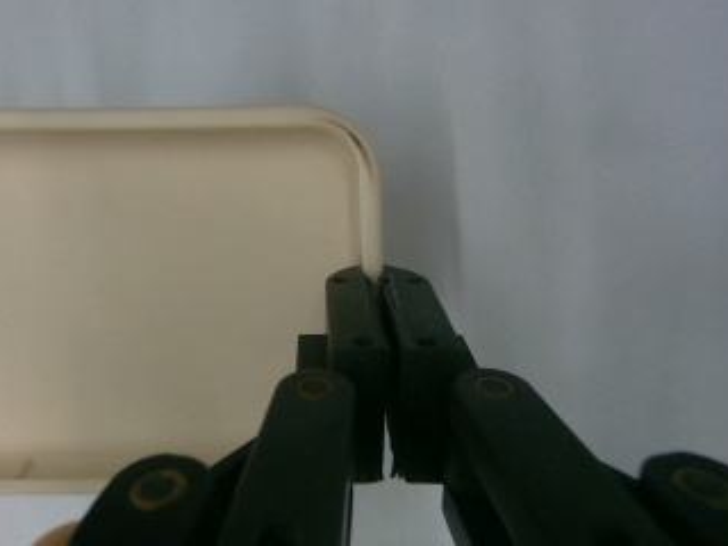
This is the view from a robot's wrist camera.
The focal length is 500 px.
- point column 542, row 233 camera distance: 13.4 centimetres.
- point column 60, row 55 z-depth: 16.5 centimetres.
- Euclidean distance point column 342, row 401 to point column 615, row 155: 10.4 centimetres.
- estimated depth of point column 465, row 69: 13.7 centimetres.
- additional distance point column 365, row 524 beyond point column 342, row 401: 8.5 centimetres.
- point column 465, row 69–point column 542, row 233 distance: 4.9 centimetres.
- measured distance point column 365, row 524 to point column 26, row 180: 12.9 centimetres.
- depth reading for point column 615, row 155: 13.0 centimetres.
